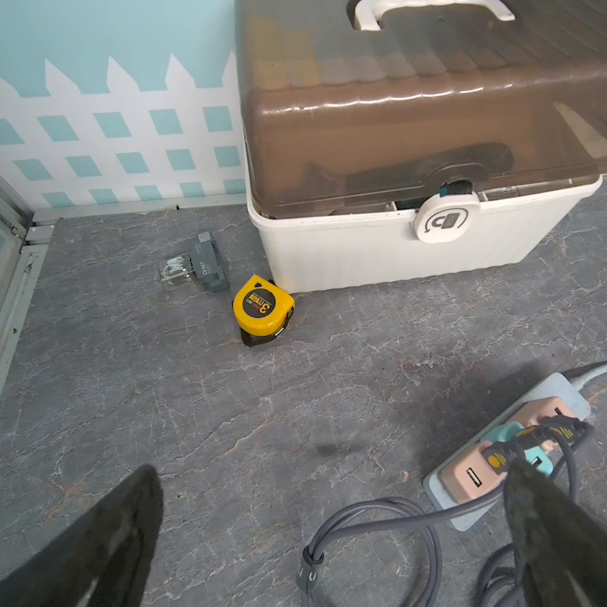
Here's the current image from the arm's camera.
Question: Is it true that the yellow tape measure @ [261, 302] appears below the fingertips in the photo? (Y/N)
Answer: N.

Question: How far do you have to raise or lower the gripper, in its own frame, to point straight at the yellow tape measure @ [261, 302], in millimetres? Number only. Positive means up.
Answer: -84

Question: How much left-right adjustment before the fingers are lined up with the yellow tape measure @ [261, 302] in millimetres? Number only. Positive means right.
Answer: -72

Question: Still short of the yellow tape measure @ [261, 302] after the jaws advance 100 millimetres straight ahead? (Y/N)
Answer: Y.

